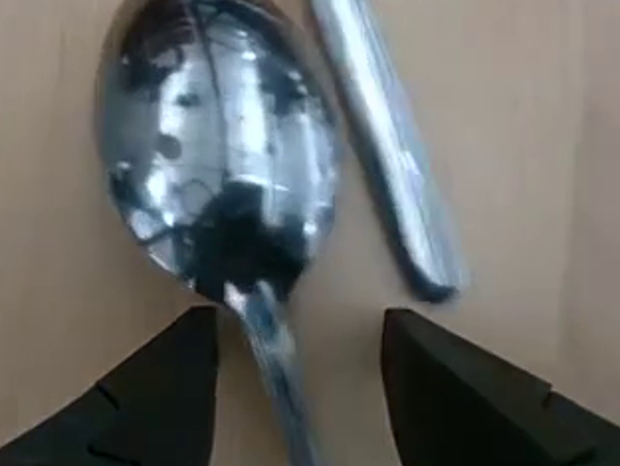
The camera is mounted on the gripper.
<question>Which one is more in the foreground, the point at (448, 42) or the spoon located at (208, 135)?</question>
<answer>The spoon located at (208, 135).</answer>
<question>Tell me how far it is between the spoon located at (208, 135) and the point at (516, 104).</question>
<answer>5.8 centimetres.</answer>
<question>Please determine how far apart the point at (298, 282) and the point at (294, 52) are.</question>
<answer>3.9 centimetres.</answer>
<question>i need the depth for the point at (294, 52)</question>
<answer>10.1 centimetres.</answer>
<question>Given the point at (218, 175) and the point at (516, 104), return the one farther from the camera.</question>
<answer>The point at (516, 104).</answer>
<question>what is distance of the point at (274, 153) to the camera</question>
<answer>9.7 centimetres.</answer>
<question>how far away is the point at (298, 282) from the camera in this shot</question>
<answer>11.2 centimetres.</answer>
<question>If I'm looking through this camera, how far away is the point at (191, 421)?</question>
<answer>7.7 centimetres.</answer>
